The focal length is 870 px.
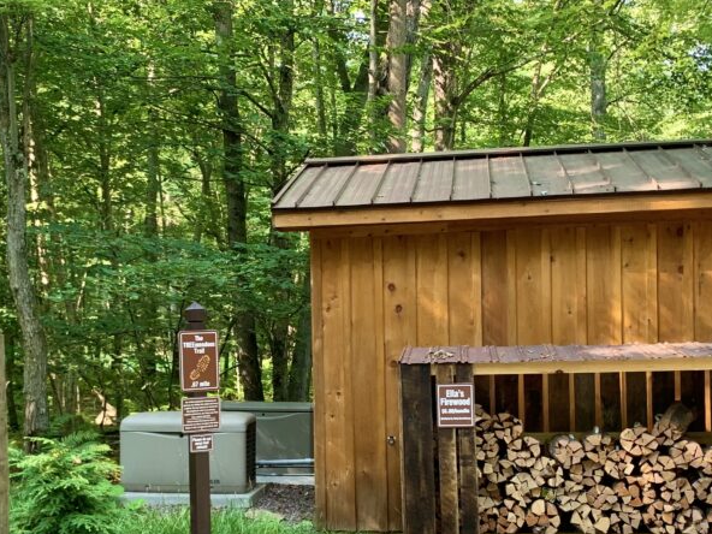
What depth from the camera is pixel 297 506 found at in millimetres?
7848

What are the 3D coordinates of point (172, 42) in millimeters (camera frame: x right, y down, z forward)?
(-2317, -2820, 10985)

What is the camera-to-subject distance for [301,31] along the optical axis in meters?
11.7

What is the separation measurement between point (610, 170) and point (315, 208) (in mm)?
2248

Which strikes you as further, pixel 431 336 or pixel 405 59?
pixel 405 59

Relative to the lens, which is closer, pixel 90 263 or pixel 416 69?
pixel 90 263

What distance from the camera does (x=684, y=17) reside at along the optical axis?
13.5m

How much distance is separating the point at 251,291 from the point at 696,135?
32.7ft

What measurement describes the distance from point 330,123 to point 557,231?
6.24 metres

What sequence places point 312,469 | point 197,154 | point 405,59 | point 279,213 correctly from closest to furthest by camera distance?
point 279,213, point 312,469, point 405,59, point 197,154

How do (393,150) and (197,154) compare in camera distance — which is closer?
(393,150)

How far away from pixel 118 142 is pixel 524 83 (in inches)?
251

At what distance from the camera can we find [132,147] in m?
12.2

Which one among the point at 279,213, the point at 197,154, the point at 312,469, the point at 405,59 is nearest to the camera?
the point at 279,213

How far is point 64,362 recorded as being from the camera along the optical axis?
1219 centimetres

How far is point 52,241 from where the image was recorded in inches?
469

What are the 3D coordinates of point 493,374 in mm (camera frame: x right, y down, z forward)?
(922, 733, 6001)

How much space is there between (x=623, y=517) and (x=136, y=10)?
351 inches

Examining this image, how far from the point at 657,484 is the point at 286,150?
7.29m

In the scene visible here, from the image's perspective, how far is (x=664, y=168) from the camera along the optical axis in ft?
22.1

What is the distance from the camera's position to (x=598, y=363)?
575 cm

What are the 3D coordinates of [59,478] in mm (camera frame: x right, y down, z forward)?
(-1760, 1254, 4966)

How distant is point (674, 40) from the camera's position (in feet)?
44.7
